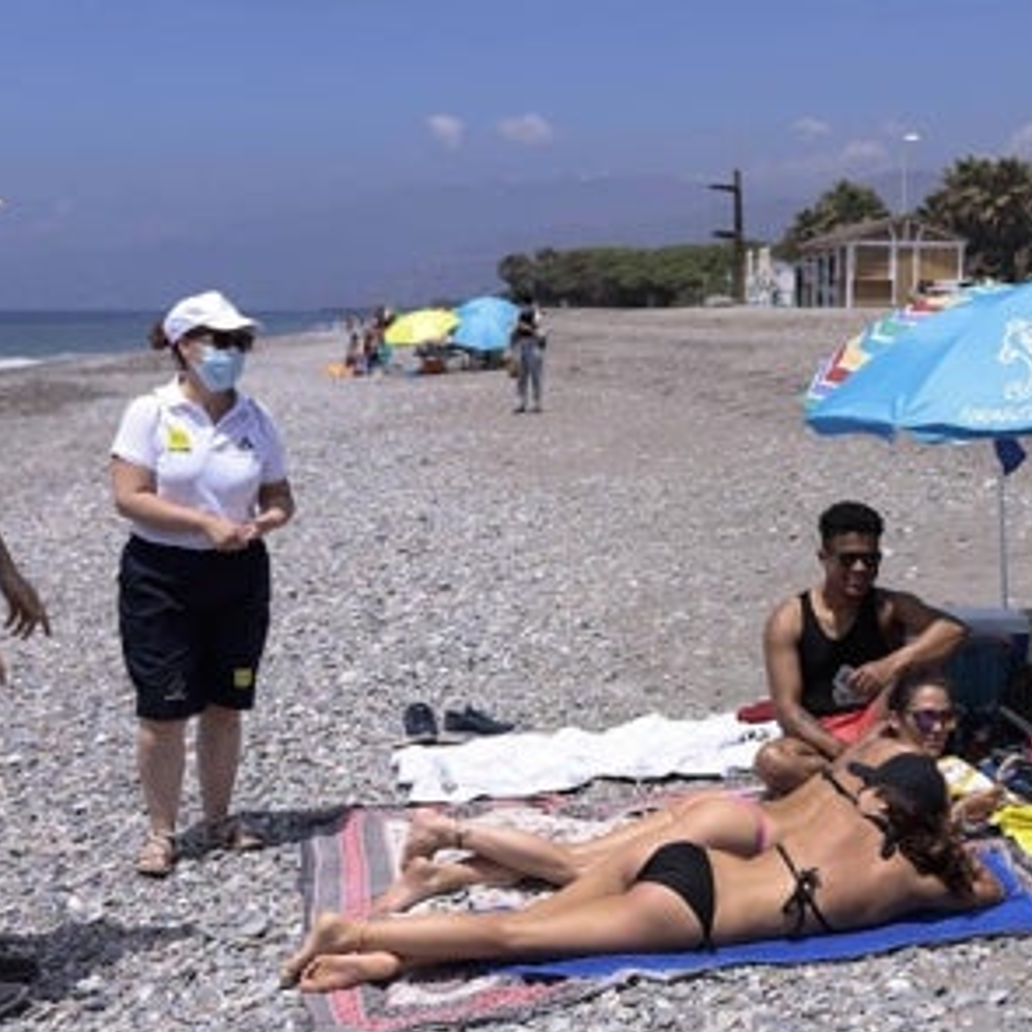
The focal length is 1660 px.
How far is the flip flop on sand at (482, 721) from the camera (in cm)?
797.5
